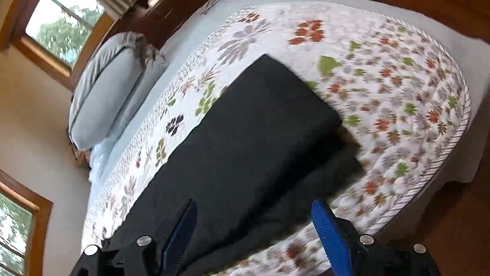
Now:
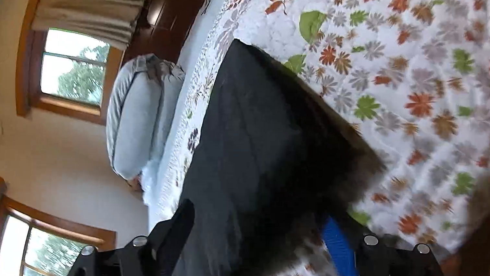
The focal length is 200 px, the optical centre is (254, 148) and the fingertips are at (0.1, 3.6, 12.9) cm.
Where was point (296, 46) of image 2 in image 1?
[312, 76]
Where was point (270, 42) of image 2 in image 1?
[290, 65]
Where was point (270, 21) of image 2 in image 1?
[292, 50]
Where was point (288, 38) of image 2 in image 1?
[306, 68]
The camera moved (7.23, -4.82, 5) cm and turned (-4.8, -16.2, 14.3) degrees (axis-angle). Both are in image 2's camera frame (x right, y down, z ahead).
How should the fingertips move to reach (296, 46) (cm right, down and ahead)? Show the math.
Same point in image 1: (312, 76)
Lens distortion: large, but it mostly cancels out here
With the camera's turn undone = (312, 76) rotated by (4.8, 16.2, -14.3) degrees = (357, 24)
Disparity in x = 357 - 296 = 61 px
Pixels from centre = 357 - 254 = 103 px
Depth = (focal length * move right - pixels from centre * move ahead) / disparity = (200 * 7.23 - 103 * 5) / 61 = (1446 - 515) / 61 = 931 / 61 = 15.3 cm
Right of the camera ≈ 3.6 cm
Down from the camera ≈ -8.7 cm
Offset = (right, down, depth) - fingertips = (3.6, -8.7, 15.3) - (0.1, 3.6, 12.9) = (3.5, -12.3, 2.4) cm
Would closing now pinch that exact spot? no
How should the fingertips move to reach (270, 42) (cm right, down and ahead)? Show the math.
Same point in image 1: (290, 65)
Lens distortion: large, but it mostly cancels out here
With the camera's turn undone = (290, 65) rotated by (4.8, 16.2, -14.3) degrees = (328, 22)
Disparity in x = 328 - 270 = 58 px
Pixels from centre = 328 - 254 = 74 px
Depth = (focal length * move right - pixels from centre * move ahead) / disparity = (200 * 7.23 - 74 * 5) / 58 = (1446 - 370) / 58 = 1076 / 58 = 18.6 cm
Right of the camera ≈ 1.7 cm
Down from the camera ≈ -11.0 cm
Offset = (right, down, depth) - fingertips = (1.7, -11.0, 18.6) - (0.1, 3.6, 12.9) = (1.6, -14.6, 5.7) cm
Would closing now pinch that exact spot? no
